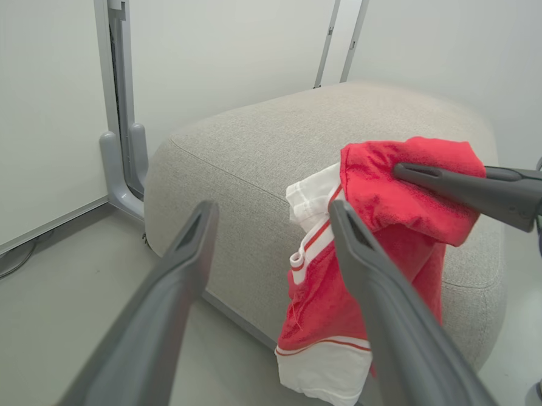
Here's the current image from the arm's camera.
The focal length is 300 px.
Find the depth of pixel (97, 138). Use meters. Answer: Its depth is about 0.649 m.
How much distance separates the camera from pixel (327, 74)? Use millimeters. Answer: I'd estimate 1519 mm.
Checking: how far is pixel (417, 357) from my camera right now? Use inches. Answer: 2.1 in from the camera.
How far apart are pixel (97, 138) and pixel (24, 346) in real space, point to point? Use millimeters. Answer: 413 mm
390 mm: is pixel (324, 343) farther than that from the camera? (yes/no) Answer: No.
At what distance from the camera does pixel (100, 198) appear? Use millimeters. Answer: Around 729 mm.
